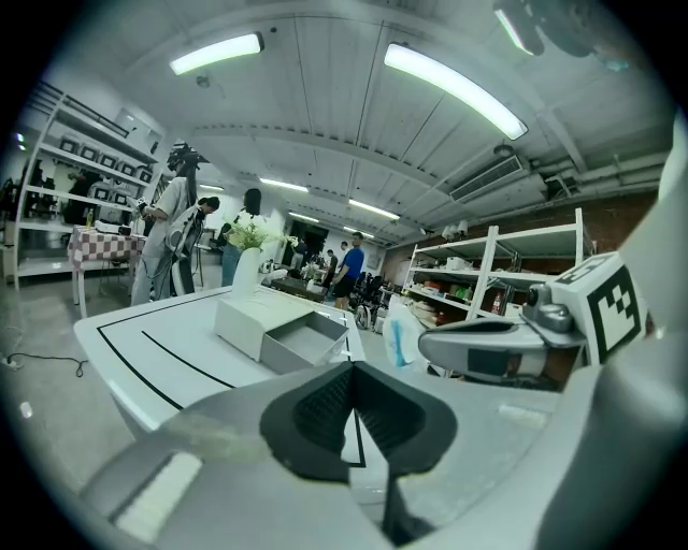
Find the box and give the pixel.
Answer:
[281, 329]

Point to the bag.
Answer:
(400,339)

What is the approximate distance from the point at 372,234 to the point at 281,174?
2778mm

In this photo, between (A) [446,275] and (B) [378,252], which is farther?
(B) [378,252]

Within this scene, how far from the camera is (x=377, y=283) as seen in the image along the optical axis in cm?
409.0

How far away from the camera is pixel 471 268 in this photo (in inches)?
72.38

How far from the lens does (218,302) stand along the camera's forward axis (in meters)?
0.282

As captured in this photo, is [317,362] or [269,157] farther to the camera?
[269,157]

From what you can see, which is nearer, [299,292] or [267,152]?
[299,292]

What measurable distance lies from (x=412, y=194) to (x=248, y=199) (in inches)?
107.32

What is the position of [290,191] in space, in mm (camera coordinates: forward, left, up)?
(4026, 1527, 2332)

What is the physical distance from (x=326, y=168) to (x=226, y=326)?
10.691 ft

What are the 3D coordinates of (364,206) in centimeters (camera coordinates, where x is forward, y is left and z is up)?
(312.4, -37.4, 141.8)

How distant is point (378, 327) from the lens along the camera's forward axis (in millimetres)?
2880

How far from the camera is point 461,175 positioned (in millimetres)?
1791

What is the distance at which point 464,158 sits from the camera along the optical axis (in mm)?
1471

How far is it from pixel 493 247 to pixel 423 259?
75.39 inches

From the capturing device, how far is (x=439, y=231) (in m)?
3.374

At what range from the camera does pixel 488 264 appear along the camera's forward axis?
135.4 centimetres
